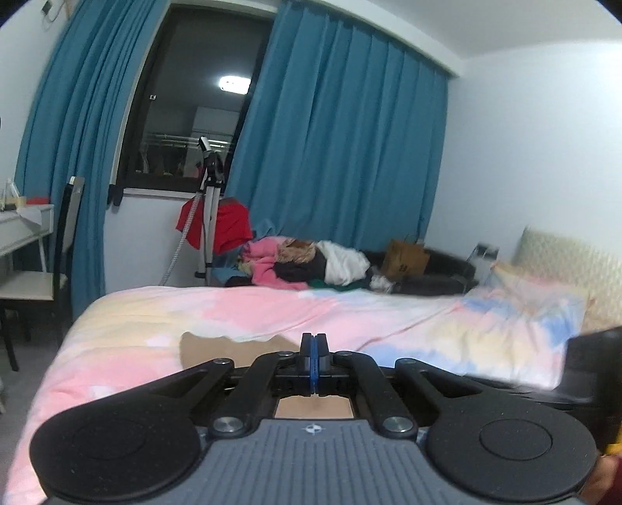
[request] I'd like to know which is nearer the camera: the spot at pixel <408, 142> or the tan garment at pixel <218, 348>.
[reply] the tan garment at pixel <218, 348>
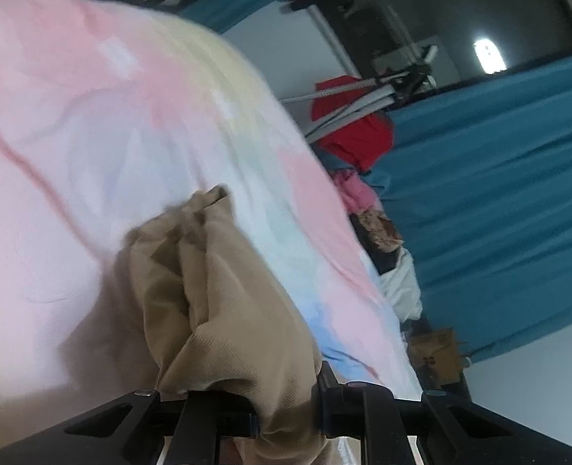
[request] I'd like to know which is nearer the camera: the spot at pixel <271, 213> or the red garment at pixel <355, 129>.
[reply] the spot at pixel <271, 213>
